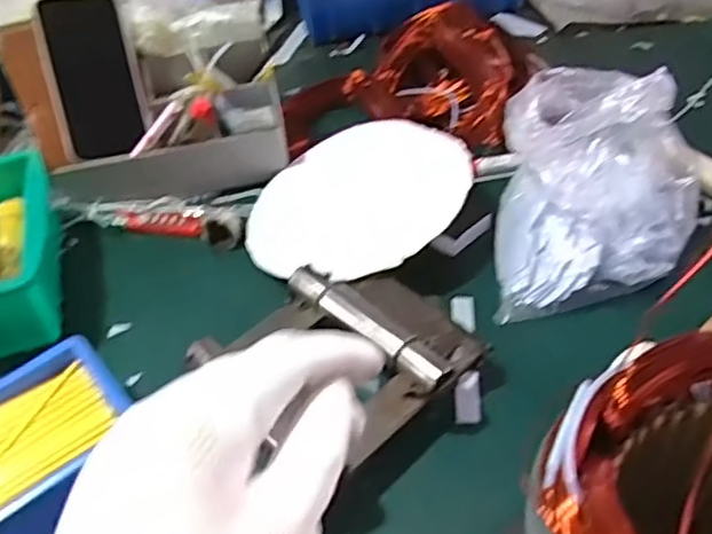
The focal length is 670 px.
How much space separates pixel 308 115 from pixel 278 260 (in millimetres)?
227

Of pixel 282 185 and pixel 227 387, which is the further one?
pixel 282 185

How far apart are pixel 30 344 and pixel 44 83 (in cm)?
23.8

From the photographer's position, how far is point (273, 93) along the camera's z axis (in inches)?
24.99

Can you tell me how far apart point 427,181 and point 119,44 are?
0.310 metres

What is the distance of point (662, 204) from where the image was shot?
0.507 m

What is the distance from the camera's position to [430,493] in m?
0.408

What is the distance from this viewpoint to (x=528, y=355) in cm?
48.1

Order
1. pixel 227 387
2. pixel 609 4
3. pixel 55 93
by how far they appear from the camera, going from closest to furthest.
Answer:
pixel 227 387, pixel 55 93, pixel 609 4

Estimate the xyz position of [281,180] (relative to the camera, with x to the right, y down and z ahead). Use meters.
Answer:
(-0.070, -0.080, 0.623)

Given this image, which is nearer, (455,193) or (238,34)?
(455,193)

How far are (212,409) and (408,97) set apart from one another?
0.542m

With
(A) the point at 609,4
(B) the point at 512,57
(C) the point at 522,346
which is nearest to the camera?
(C) the point at 522,346

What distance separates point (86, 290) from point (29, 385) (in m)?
0.122

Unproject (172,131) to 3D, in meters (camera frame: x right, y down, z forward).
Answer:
(-0.166, -0.123, 0.608)

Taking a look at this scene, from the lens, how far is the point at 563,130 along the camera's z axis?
0.468 metres

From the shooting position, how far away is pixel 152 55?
2.108ft

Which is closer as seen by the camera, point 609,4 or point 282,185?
point 282,185

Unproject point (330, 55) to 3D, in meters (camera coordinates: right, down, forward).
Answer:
(-0.032, -0.264, 0.837)

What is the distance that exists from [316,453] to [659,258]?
37.5cm

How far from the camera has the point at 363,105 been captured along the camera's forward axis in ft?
2.277

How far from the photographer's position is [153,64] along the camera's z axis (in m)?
0.645

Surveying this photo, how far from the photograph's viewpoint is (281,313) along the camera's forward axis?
0.488 m
